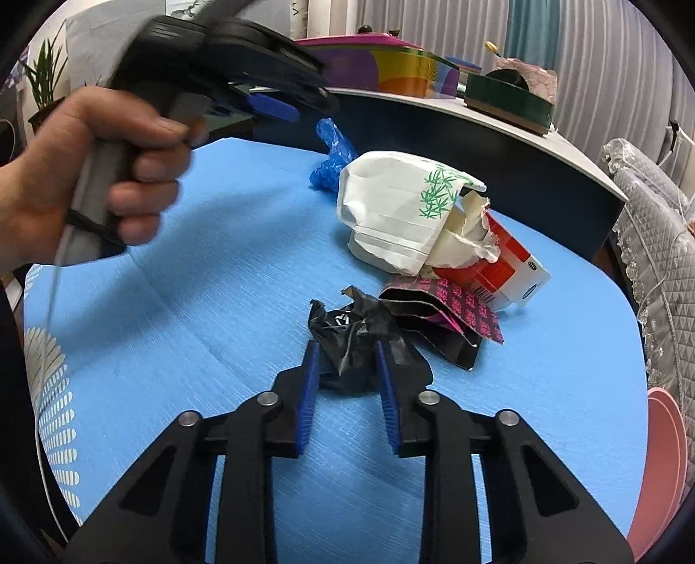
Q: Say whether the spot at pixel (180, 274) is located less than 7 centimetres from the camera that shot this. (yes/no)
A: No.
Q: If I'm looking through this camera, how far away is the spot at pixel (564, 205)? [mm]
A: It's roughly 217 millimetres from the lens.
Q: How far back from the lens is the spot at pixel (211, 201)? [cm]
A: The spot at pixel (211, 201) sits about 26.0 centimetres away.
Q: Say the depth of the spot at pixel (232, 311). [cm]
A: 16.3 centimetres or so.
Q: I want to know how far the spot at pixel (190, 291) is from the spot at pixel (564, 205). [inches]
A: My estimate is 14.7 inches.
